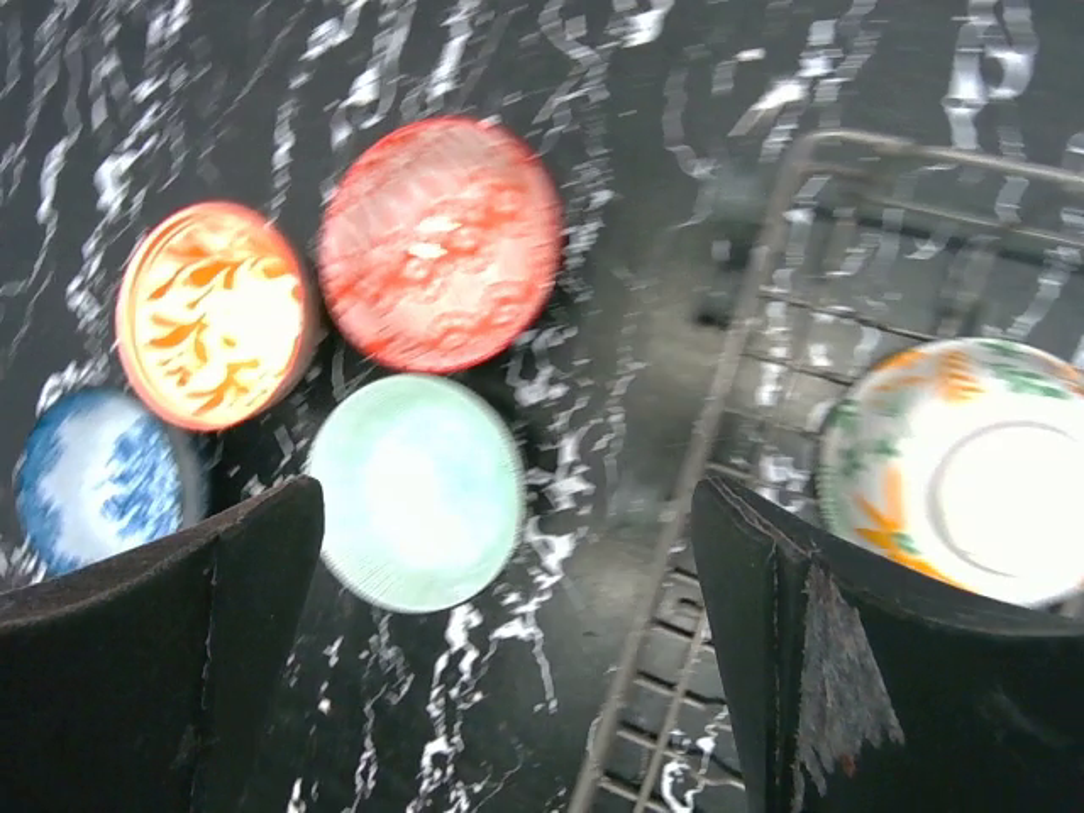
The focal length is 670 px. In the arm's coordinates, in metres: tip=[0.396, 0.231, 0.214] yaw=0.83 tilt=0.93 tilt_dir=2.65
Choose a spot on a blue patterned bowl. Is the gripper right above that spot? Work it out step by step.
Blue patterned bowl: pixel (110, 478)
Going straight down, the gripper lands at: (640, 451)
Error right in the picture: about -0.327 m
Error up in the picture: about -0.022 m
Picture right, in the arm's axes = (cos(yaw), sin(yaw)) = (cos(0.83), sin(0.83)) = (0.675, 0.738)
Picture up, in the arm's axes = (-sin(yaw), cos(yaw)) = (-0.738, 0.675)
Move = error right * picture right + error up * picture up = -0.327 * (0.675, 0.738) + (-0.022) * (-0.738, 0.675) = (-0.204, -0.256) m
New position = tip + move = (0.396, 0.231) + (-0.204, -0.256) = (0.192, -0.025) m
Length of the move = sqrt((-0.204)^2 + (-0.256)^2) = 0.327 m
Lined up (within 0.02 m)? 0.327 >= 0.02, so no
